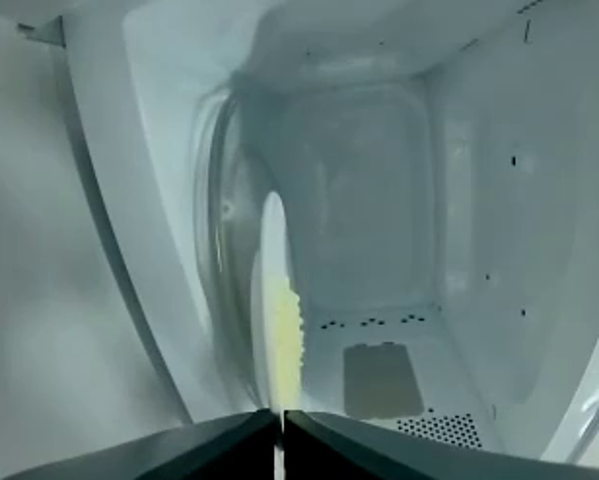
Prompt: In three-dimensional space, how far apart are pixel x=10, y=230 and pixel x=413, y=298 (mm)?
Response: 388 mm.

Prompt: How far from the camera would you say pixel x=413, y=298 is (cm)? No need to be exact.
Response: 36 cm.

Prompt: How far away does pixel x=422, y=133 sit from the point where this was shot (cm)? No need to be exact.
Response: 31 cm.

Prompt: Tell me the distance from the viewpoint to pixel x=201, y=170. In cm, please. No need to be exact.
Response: 13 cm.

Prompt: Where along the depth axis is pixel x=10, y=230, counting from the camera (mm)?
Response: 73 mm.

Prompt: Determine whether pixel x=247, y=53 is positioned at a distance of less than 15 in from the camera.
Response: Yes.

